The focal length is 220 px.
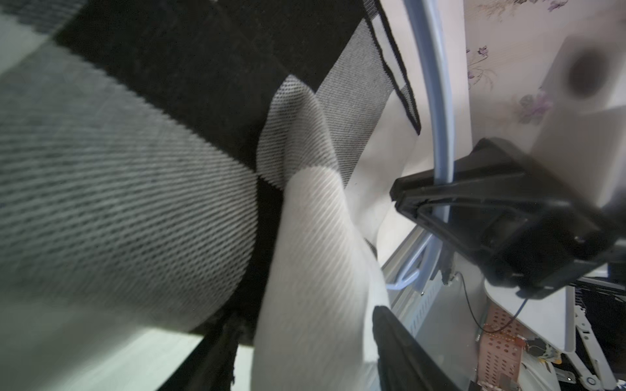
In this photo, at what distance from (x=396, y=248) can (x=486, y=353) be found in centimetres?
61.0

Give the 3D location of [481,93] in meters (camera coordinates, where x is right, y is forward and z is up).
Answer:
(0.436, 0.552, 0.237)

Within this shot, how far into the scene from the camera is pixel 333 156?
4.21 inches

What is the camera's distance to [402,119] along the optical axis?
257mm

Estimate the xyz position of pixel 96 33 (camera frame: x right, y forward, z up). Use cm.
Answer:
(-6.4, 6.5, 4.5)

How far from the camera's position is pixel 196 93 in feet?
0.272

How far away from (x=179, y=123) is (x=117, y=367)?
0.107m

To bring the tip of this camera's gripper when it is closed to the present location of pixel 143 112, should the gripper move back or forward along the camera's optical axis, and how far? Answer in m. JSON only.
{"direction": "back", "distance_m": 0.026}

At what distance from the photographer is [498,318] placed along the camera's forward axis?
0.645 metres

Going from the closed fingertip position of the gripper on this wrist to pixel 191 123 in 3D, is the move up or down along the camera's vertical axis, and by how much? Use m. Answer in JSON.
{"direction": "up", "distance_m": 0.074}

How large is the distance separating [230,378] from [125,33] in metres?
0.109

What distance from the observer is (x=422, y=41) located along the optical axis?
0.292 ft

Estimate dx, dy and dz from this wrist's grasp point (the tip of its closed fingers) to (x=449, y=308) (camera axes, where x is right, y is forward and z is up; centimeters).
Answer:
(27.7, 33.7, -16.4)

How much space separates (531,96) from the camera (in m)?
0.497

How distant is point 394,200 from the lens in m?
0.158

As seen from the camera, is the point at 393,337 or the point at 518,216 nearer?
the point at 393,337

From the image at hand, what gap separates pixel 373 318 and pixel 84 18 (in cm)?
13.2

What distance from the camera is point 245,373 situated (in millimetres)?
83

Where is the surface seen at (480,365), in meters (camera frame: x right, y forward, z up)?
(0.483, 0.614, -0.454)

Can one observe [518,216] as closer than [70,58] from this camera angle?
No

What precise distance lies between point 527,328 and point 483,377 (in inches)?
6.88

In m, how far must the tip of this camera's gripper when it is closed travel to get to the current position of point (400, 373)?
0.043

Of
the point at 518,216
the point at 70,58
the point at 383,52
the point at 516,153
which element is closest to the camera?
the point at 70,58

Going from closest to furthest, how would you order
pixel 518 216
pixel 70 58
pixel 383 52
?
1. pixel 70 58
2. pixel 518 216
3. pixel 383 52

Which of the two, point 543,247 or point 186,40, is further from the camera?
point 543,247

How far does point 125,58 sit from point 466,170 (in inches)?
7.31

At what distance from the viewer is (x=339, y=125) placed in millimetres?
183
